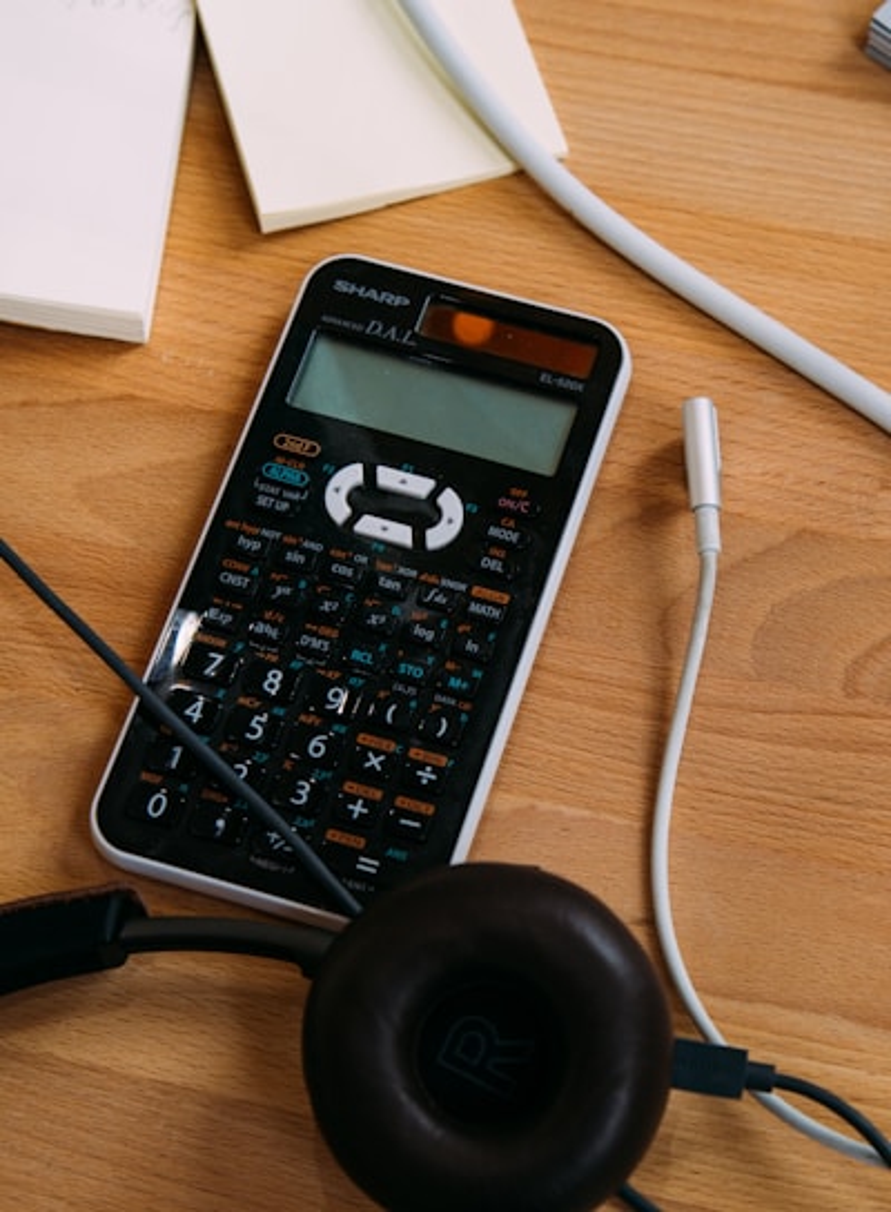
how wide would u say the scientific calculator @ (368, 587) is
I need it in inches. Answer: Just about 3.3 in.
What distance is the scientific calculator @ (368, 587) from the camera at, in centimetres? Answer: The camera is 56.0 cm from the scientific calculator @ (368, 587).
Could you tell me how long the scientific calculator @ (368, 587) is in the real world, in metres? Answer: Somewhere around 0.156 m.
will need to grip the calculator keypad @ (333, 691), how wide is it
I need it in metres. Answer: Just about 0.073 m.
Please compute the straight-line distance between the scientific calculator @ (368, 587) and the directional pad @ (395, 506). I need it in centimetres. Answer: About 2.2 cm.
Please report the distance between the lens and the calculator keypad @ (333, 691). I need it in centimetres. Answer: That's 54.9 cm.
